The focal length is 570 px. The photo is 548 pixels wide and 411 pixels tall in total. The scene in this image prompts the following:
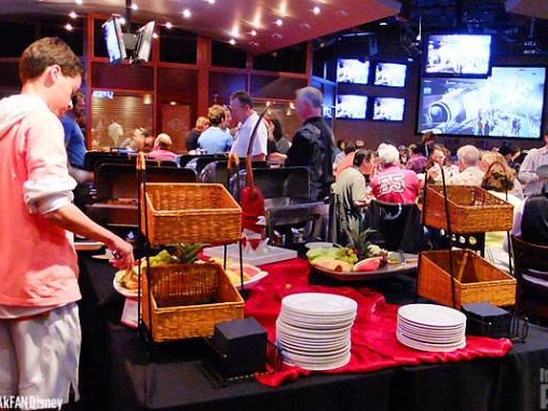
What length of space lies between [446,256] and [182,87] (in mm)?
11277

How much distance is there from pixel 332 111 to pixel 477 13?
483 cm

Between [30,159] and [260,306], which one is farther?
[260,306]

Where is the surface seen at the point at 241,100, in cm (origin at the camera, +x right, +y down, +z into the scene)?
(-27, -87, 471)

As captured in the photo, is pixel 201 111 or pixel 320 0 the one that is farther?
pixel 201 111

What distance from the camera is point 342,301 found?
1768 mm

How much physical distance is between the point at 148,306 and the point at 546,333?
54.6 inches

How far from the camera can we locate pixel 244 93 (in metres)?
4.68

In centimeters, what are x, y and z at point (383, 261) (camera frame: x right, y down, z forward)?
(48, 25, 248)

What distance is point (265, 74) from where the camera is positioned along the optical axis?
13786 millimetres

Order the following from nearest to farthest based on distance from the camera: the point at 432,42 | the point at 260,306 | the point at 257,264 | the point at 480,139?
the point at 260,306, the point at 257,264, the point at 432,42, the point at 480,139

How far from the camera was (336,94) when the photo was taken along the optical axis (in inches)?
666

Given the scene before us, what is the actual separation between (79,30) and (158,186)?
11.0 metres

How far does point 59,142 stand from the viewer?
176cm

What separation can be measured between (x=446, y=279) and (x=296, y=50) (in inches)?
492

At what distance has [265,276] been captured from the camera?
7.98 feet

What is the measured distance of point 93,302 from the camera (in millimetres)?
2431

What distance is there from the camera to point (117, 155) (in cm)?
478

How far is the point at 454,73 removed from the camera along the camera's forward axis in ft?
40.0

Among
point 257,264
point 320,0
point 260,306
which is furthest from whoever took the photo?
point 320,0

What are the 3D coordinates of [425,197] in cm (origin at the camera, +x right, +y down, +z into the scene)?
(60, -3, 224)

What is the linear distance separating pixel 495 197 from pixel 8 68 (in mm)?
12638
